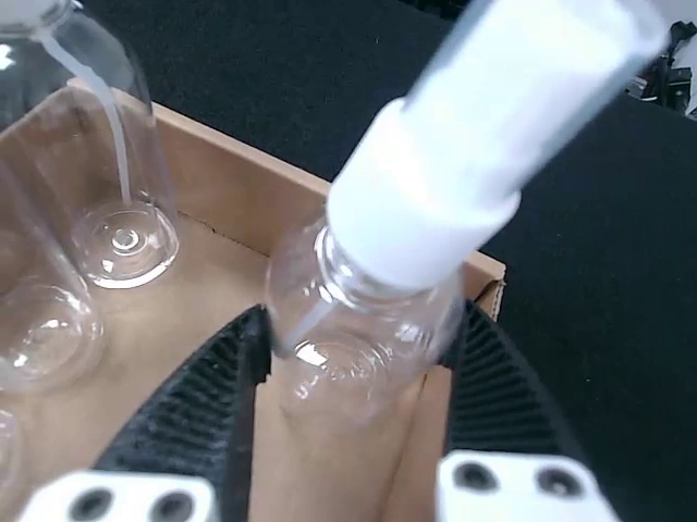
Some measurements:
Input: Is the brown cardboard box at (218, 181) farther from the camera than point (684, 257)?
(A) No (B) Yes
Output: (A)
